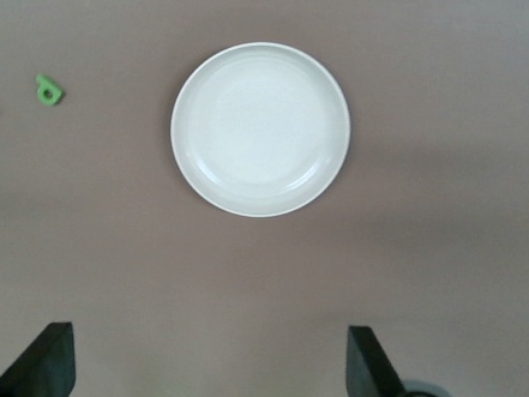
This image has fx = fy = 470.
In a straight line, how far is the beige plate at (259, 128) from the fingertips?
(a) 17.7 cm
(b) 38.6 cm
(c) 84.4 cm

b

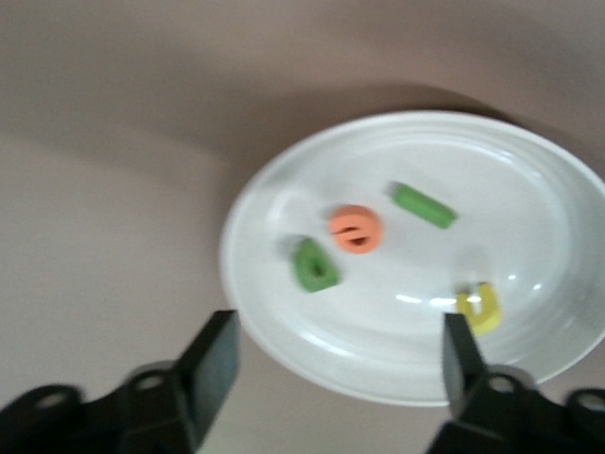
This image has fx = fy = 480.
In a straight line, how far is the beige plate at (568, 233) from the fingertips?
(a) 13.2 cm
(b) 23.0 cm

a

